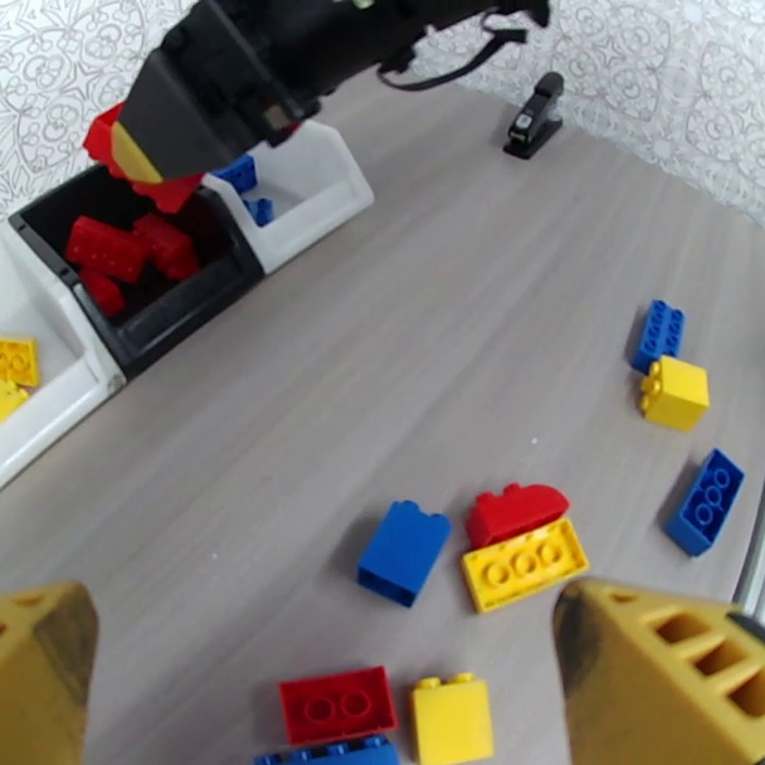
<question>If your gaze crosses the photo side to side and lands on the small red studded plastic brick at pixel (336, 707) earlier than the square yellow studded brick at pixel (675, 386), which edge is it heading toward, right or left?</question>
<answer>right</answer>
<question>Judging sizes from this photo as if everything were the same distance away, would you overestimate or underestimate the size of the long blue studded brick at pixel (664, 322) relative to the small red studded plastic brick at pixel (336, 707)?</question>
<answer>underestimate</answer>
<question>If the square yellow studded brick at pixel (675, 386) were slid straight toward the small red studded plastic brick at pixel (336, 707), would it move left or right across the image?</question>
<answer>left</answer>
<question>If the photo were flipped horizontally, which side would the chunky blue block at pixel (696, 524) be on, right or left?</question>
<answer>left</answer>
